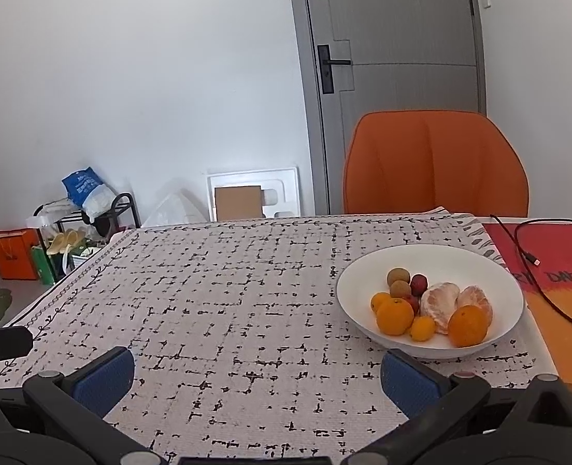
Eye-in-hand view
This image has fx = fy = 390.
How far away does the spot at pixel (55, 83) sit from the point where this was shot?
About 1.840 meters

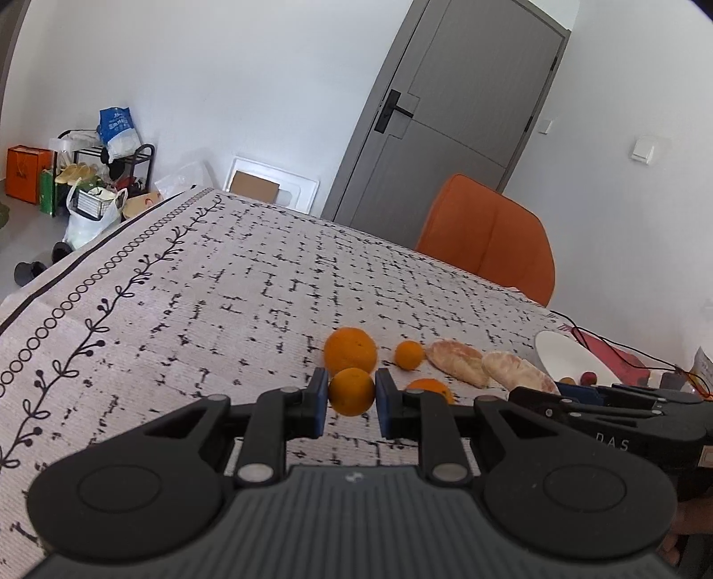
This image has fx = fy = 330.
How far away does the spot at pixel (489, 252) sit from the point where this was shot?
About 0.860 meters

